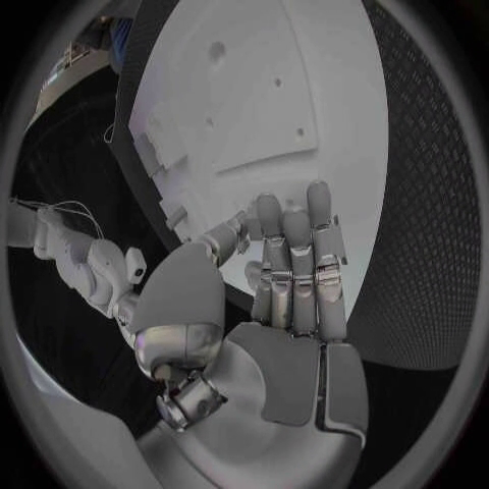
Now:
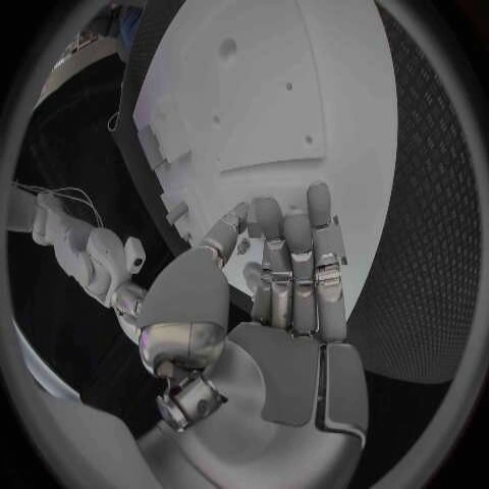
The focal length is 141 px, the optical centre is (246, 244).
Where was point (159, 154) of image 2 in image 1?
[156, 161]
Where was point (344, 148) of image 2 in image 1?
[336, 137]
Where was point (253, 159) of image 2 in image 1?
[247, 157]
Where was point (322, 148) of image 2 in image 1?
[314, 139]
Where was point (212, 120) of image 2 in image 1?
[205, 123]
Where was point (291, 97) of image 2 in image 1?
[281, 93]
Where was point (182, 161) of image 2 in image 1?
[179, 166]
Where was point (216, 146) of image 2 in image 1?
[211, 148]
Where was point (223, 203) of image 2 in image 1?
[221, 204]
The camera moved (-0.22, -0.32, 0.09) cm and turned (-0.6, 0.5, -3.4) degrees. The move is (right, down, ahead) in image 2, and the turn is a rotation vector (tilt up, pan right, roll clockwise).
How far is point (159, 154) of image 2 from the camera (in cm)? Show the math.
In image 1: (156, 161)
Lens distortion: too large to triangulate
Depth ≈ 17.8 cm
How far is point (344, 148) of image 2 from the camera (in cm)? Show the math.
In image 1: (336, 137)
Lens distortion: too large to triangulate
Depth ≈ 7.2 cm
